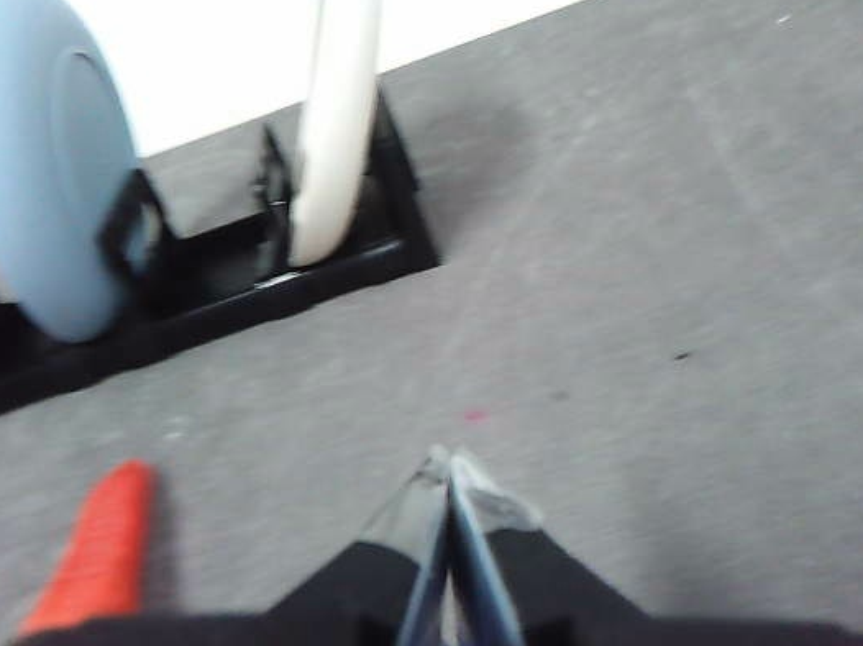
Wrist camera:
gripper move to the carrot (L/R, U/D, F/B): 14.0 centimetres to the left, 11.7 centimetres down, 12.9 centimetres forward
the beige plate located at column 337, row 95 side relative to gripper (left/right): left
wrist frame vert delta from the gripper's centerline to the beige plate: 5.0 centimetres up
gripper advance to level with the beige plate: 24.1 centimetres
